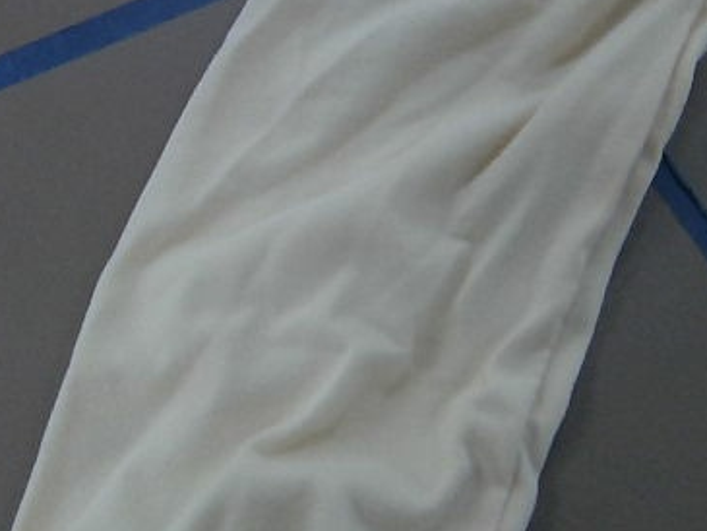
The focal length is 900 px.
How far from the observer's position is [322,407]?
187mm

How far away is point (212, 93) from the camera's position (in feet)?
0.72

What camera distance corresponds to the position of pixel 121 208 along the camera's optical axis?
0.21 metres

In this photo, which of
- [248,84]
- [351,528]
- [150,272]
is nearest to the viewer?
[351,528]

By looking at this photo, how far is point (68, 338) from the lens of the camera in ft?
0.65

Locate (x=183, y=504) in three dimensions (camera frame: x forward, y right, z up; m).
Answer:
(0.179, -0.034, -0.048)

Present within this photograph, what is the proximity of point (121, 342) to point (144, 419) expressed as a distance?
1.8 centimetres

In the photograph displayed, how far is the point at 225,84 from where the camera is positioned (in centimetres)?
22.1

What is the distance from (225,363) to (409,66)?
87 mm

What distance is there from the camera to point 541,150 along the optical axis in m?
0.21

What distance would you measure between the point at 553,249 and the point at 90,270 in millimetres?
105

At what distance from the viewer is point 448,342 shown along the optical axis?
0.20 m

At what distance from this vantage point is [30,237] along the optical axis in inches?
8.10

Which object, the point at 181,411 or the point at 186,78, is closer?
the point at 181,411

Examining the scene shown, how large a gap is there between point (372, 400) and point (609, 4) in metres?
0.12

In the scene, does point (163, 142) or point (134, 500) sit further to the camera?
point (163, 142)

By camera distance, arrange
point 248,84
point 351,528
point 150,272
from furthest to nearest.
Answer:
point 248,84 > point 150,272 > point 351,528

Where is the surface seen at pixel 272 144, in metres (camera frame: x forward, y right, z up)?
(0.215, -0.019, 0.029)

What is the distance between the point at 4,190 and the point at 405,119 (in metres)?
0.10

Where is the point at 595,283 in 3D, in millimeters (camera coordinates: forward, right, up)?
(205, 54, -4)

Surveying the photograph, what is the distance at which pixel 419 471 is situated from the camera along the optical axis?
18.4cm

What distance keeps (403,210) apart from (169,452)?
75mm

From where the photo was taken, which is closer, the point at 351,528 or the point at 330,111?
the point at 351,528
